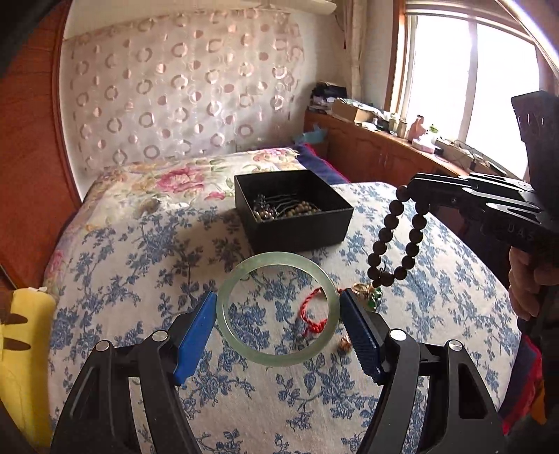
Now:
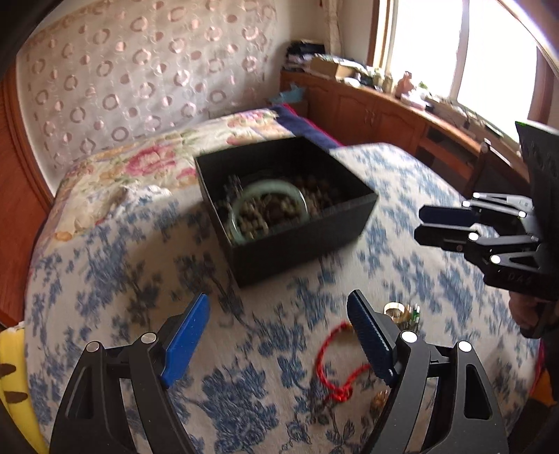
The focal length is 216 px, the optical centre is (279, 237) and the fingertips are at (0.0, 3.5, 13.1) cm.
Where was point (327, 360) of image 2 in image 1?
[308, 308]
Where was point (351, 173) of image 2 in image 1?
[343, 199]
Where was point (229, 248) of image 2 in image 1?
[255, 225]
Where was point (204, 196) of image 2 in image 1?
[239, 202]
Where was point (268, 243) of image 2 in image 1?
[279, 225]
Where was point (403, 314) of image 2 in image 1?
[367, 288]
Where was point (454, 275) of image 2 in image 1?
[419, 274]
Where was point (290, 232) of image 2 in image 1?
[295, 219]
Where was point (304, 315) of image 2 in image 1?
[296, 280]
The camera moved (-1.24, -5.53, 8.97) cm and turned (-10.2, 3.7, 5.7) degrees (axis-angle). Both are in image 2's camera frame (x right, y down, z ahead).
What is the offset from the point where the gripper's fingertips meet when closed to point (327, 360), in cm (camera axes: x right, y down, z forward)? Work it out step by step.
Same point in image 1: (308, 308)
Lens distortion: too large to triangulate
Depth by eye ≈ 13.1 cm
Right of the camera ≈ 3.4 cm
Down from the camera ≈ 8.7 cm
Offset = (right, down, depth) − fingertips = (3.4, 8.7, 13.1) − (0.0, 3.5, 13.1) = (3.4, 5.2, 0.0) cm
Between the fingers? no
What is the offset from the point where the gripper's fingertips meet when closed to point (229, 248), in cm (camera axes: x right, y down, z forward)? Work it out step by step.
Same point in image 1: (255, 225)
Lens distortion: small
With the camera's turn undone = (255, 225) rotated by (10.2, -3.7, -5.7) degrees = (237, 189)
Shift in y = 189 − 248 = -59 px
Pixels from centre = 189 − 237 = -48 px
Depth = (focal length × move down − pixels from centre × move ahead) / shift = (216 × (-5.53) − (-48) × 8.97) / (-59) = (-1194.48 − (-430.56)) / (-59) = -763.92 / (-59) = 12.9 cm
Right of the camera = (x − centre x) × depth / focal length = (229 − 279) × 12.9 / 216 = -3.0 cm
Down from the camera = (y − centre y) × depth / focal length = (248 − 237) × 12.9 / 216 = 0.7 cm
Offset = (right, down, depth) − fingertips = (-3.0, 0.7, 12.9) − (0.0, 3.5, 13.1) = (-3.0, -2.8, -0.2) cm
Between the fingers? no
